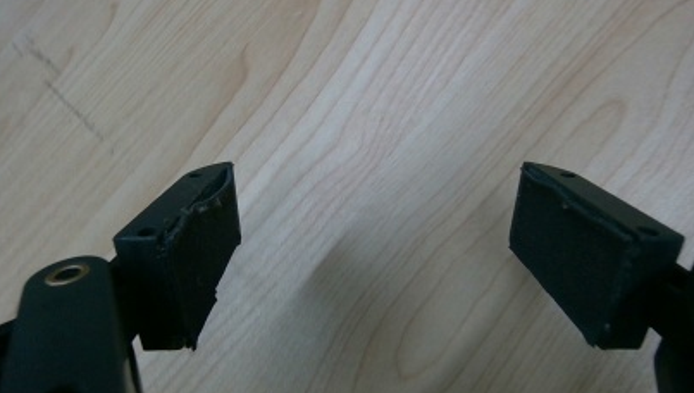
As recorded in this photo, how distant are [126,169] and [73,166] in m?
0.031

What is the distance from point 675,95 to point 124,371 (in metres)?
0.150

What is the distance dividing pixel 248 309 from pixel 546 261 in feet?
0.298

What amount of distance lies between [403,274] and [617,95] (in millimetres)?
86

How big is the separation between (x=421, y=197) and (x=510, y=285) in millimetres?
37

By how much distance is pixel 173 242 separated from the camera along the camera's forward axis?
68 millimetres

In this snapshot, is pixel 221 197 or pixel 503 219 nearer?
pixel 221 197

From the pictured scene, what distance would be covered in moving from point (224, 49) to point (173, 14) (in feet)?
0.145

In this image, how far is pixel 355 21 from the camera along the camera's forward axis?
0.151m

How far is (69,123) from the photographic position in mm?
179

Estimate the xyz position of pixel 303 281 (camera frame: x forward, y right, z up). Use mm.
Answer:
(122, -14, -28)

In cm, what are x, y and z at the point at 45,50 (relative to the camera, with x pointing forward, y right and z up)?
(20.5, -16.6, 8.0)

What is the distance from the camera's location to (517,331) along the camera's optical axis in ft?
0.330

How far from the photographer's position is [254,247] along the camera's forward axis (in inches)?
5.18

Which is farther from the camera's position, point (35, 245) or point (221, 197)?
point (35, 245)

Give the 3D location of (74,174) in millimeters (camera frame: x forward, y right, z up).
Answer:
(167, -122, 10)

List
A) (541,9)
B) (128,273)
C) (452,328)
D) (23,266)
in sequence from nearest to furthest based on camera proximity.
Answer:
(128,273)
(452,328)
(541,9)
(23,266)

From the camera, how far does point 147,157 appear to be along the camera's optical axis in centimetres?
15.9

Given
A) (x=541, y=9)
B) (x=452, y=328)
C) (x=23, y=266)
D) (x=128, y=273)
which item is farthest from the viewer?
(x=23, y=266)

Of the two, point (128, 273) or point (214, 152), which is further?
point (214, 152)

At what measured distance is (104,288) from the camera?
0.208 ft

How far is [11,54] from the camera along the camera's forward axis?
0.213 meters

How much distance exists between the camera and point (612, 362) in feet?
0.304
